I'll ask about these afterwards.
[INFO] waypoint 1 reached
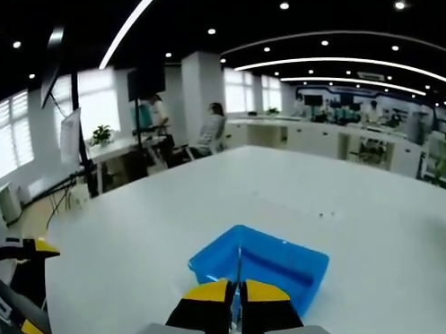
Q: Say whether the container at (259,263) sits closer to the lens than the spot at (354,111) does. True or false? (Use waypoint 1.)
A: true
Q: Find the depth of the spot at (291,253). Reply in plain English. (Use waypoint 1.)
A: Roughly 25.2 cm from the viewpoint.
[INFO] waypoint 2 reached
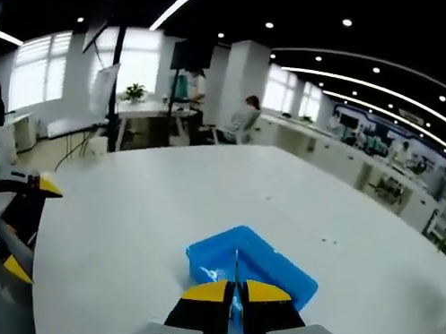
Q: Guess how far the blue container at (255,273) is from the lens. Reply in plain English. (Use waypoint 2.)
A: I'd say 27.6 cm.
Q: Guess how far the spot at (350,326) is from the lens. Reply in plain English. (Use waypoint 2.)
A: Depth: 17.0 cm.
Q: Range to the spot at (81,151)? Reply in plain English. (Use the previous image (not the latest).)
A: About 71.5 cm from the camera.
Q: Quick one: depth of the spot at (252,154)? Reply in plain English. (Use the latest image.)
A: It's roughly 91.8 cm from the lens.
